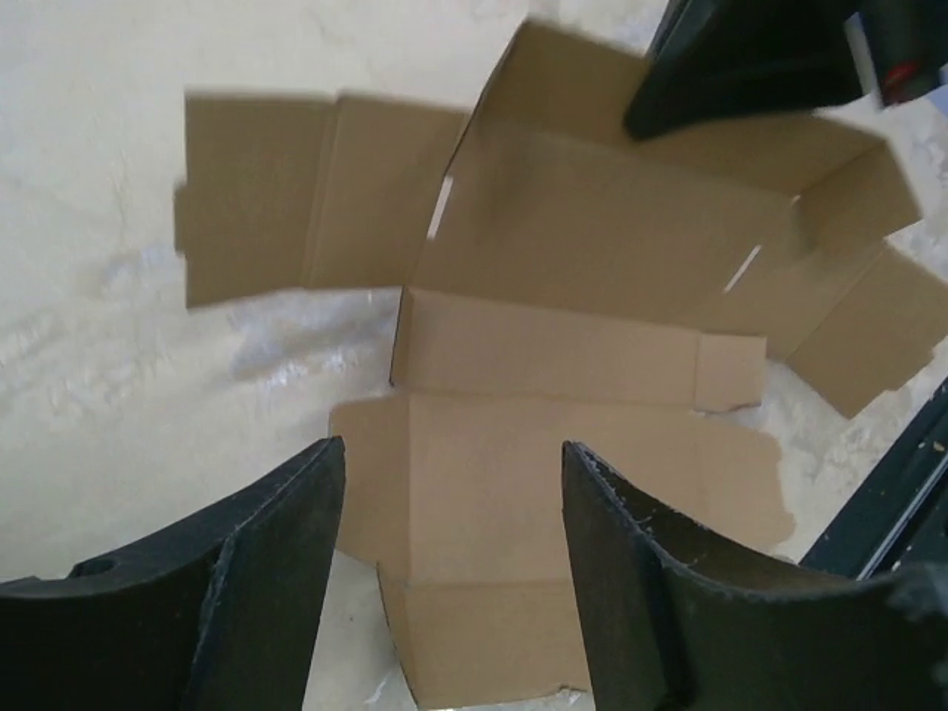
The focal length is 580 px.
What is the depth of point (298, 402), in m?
0.290
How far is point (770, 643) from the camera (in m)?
0.047
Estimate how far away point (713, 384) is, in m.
0.334
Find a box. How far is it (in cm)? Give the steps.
Pixel: (522, 218)
Opposite edges: (334, 421), (846, 126)
Apparent span = √((846 - 334)² + (421 - 126)²) = 591 px
Actual span ≈ 26.2 cm
Distance = focal length · actual span / apparent span = 580 · 26.2 / 591 = 25.7 cm
